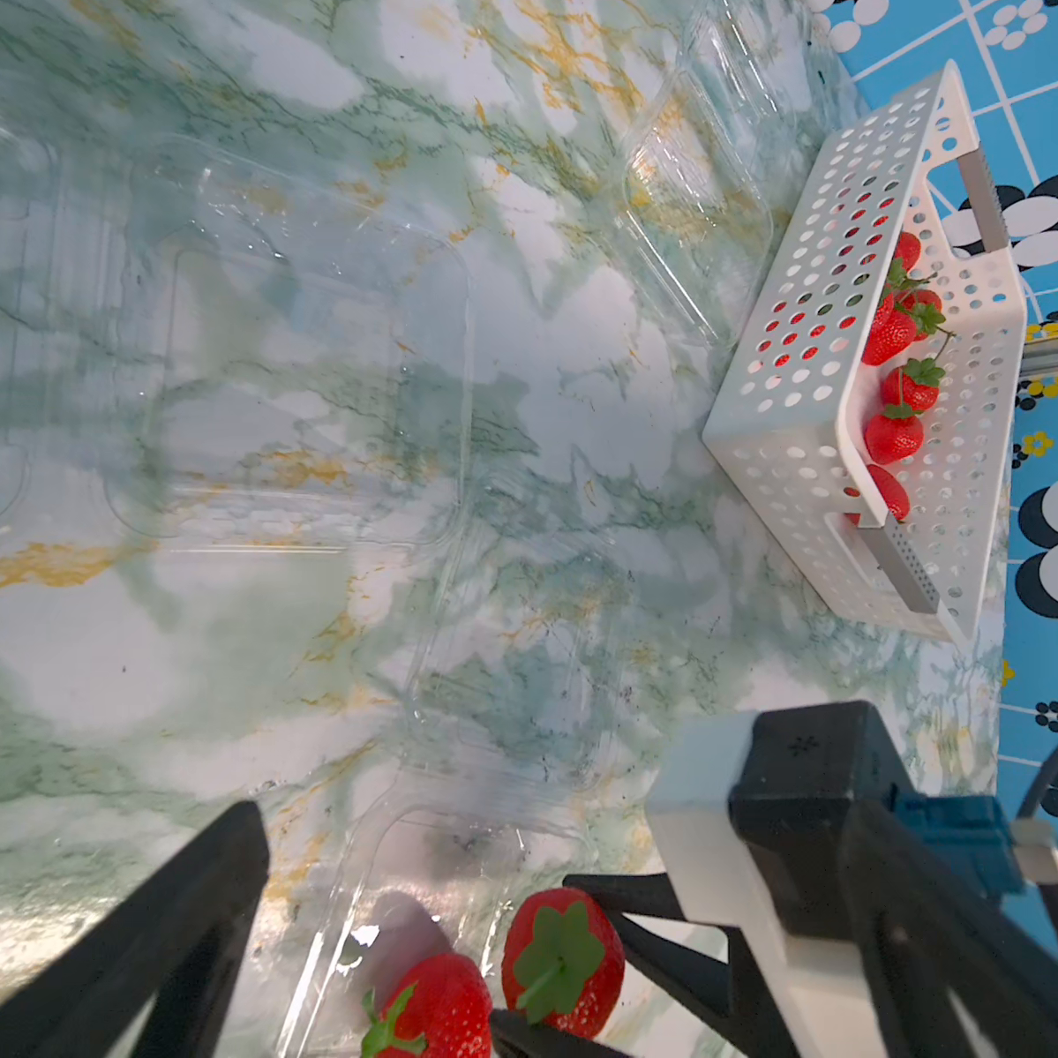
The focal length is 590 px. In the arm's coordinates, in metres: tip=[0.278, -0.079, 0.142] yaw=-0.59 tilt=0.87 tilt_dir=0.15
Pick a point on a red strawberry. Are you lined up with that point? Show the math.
Red strawberry: at (563, 956)
Where the gripper would land, going straight down: (282, 689)
Gap right in the image: about 0.063 m
Gap up in the image: about -0.073 m
Image right, in the arm's axes = (cos(yaw), sin(yaw)) = (cos(-0.59), sin(-0.59)) = (0.831, -0.556)
Image up, in the arm's axes = (-sin(yaw), cos(yaw)) = (0.556, 0.831)
Move = gap right * image right + gap up * image up = 0.063 * (0.831, -0.556) + (-0.073) * (0.556, 0.831) = (0.012, -0.096) m
Goal = tip + move = (0.278, -0.079) + (0.012, -0.096) = (0.290, -0.175) m
Length of the move = sqrt(0.012^2 + (-0.096)^2) = 0.097 m
Lined up (within 0.02 m)? 0.097 >= 0.02, so no
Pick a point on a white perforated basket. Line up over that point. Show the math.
White perforated basket: at (893, 574)
Where the gripper would land, going straight down: (282, 689)
Gap right in the image: about 0.282 m
Gap up in the image: about 0.026 m
Image right, in the arm's axes = (cos(yaw), sin(yaw)) = (cos(-0.59), sin(-0.59)) = (0.831, -0.556)
Image up, in the arm's axes = (-sin(yaw), cos(yaw)) = (0.556, 0.831)
Move = gap right * image right + gap up * image up = 0.282 * (0.831, -0.556) + 0.026 * (0.556, 0.831) = (0.249, -0.135) m
Goal = tip + move = (0.278, -0.079) + (0.249, -0.135) = (0.527, -0.214) m
Length of the move = sqrt(0.249^2 + (-0.135)^2) = 0.283 m
Already lined up (within 0.02 m)? 0.283 >= 0.02, so no
